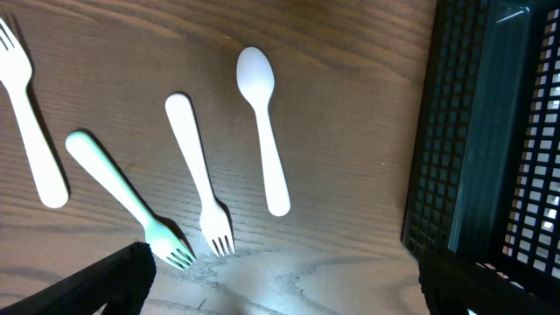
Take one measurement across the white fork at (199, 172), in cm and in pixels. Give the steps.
Actual span ≈ 15.9 cm
Endpoints: (176, 94), (223, 254)
Span in pixels = √((223 - 176)² + (254 - 94)²) = 167 px
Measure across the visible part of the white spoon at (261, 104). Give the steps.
Actual span ≈ 16.0 cm
Endpoints: (247, 47), (288, 211)
Span in pixels = √((288 - 247)² + (211 - 47)²) = 169 px
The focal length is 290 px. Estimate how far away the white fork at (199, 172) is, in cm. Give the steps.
Depth = focal length × actual span / span in pixels = 290 × 15.9 / 167 = 27.6 cm
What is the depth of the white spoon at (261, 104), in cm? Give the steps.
Depth = focal length × actual span / span in pixels = 290 × 16.0 / 169 = 27.5 cm
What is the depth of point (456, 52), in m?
0.241
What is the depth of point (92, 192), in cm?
26.0
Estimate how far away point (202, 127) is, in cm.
26.5
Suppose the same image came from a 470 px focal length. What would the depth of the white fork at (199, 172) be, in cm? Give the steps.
Depth = focal length × actual span / span in pixels = 470 × 15.9 / 167 = 44.7 cm
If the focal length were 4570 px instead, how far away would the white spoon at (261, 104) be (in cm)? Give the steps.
Depth = focal length × actual span / span in pixels = 4570 × 16.0 / 169 = 432.7 cm
